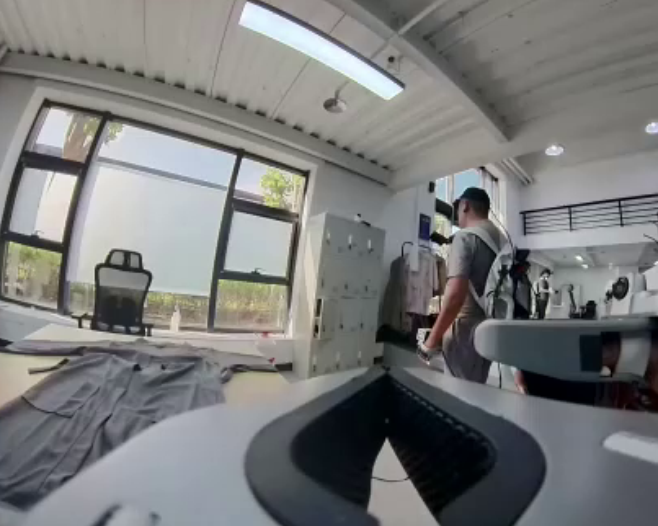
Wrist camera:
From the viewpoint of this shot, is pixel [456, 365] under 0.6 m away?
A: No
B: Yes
A
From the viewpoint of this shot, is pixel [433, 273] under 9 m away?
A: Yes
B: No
A
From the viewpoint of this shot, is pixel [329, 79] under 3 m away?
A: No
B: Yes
B
